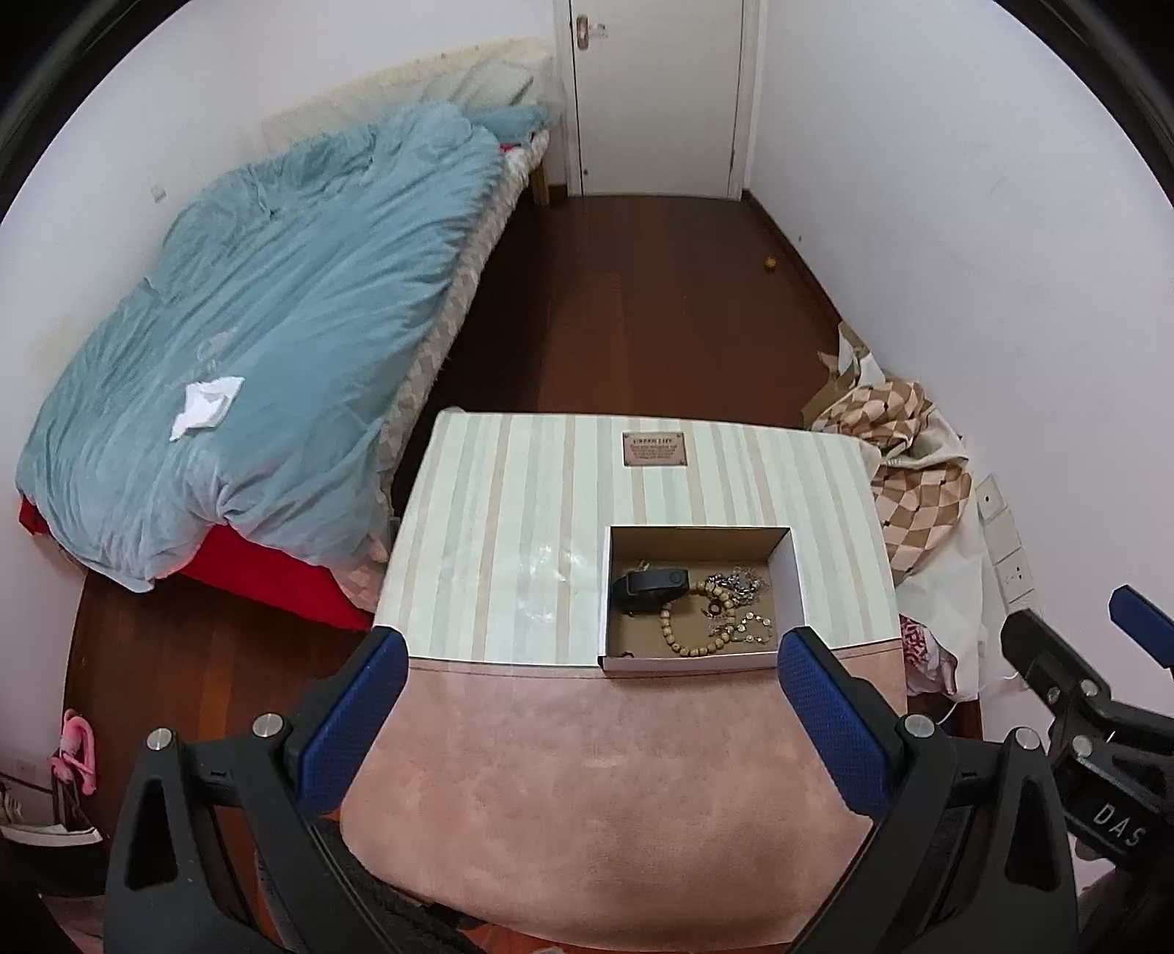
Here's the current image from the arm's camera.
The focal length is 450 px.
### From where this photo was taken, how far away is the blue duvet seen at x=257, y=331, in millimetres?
535 mm.

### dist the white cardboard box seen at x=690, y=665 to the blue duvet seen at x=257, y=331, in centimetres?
75.9 cm.

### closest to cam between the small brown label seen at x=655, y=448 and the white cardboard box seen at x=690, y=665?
The white cardboard box.

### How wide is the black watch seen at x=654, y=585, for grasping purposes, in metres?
0.073 m.

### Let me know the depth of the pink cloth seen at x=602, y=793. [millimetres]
340 mm.

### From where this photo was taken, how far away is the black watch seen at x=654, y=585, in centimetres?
39.2 cm.

